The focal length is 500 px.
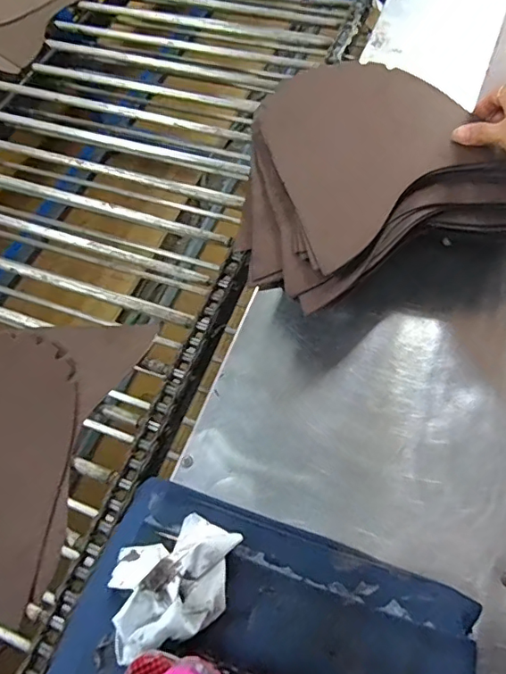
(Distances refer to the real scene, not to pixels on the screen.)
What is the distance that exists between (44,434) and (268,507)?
0.256 m

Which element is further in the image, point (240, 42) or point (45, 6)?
point (45, 6)

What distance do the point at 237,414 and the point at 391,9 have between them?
0.678 metres

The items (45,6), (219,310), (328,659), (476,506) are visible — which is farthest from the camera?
(45,6)

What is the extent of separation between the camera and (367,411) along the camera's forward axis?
1.524 ft

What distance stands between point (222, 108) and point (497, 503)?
58.5 cm

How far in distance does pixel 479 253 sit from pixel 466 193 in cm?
9.8

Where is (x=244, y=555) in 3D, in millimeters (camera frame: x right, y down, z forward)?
(-6, 175, 415)

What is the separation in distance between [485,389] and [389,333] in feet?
0.334

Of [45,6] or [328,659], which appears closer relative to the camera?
[328,659]

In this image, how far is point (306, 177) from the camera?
471mm

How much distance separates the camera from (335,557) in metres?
0.410

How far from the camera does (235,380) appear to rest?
491 mm

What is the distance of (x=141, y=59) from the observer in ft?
2.528

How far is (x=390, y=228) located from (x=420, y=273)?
0.098 meters

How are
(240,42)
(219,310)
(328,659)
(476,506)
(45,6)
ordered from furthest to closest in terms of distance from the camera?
(45,6), (240,42), (219,310), (476,506), (328,659)

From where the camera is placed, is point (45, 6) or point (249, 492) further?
point (45, 6)

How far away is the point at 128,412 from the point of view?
508 mm

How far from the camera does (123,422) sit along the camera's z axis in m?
0.501

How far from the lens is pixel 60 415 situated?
54.7cm

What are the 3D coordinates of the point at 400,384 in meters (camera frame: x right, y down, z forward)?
(0.140, 0.044, 0.474)

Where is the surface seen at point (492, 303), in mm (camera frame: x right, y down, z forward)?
(245, -35, 505)

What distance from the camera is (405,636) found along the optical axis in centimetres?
37.2
